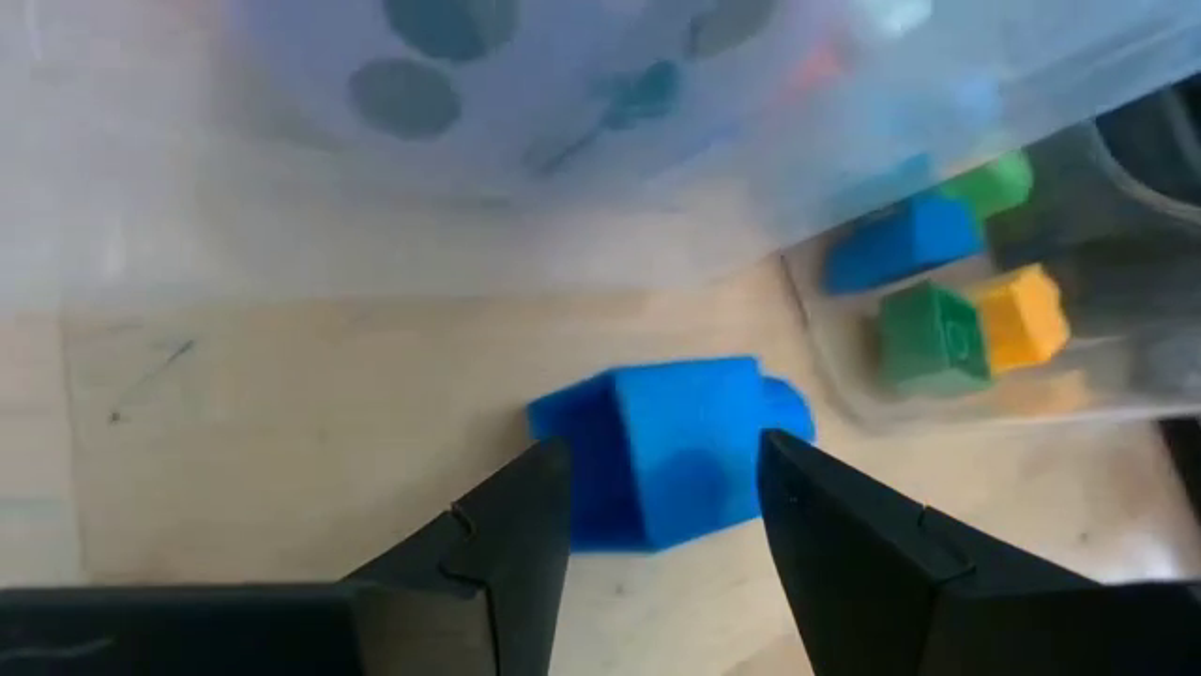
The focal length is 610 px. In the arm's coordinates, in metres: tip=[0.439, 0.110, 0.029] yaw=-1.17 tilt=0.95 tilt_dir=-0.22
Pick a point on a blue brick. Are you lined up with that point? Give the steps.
Blue brick: at (661, 457)
Spot straight below the gripper: (661, 450)
Error right in the image ≈ -0.008 m
Error up in the image ≈ -0.003 m
Image right, in the arm's axes = (cos(yaw), sin(yaw)) = (cos(-1.17), sin(-1.17)) = (0.390, -0.921)
Image up, in the arm's axes = (-sin(yaw), cos(yaw)) = (0.921, 0.390)
Move = error right × image right + error up × image up = -0.008 × (0.390, -0.921) + (-0.003) × (0.921, 0.390) = (-0.006, 0.006) m
New position = tip + move = (0.439, 0.110) + (-0.006, 0.006) = (0.433, 0.116) m
Distance to move = √((-0.006)² + 0.006²) = 0.008 m
Lined up (within 0.02 m)? 0.008 < 0.02, so yes
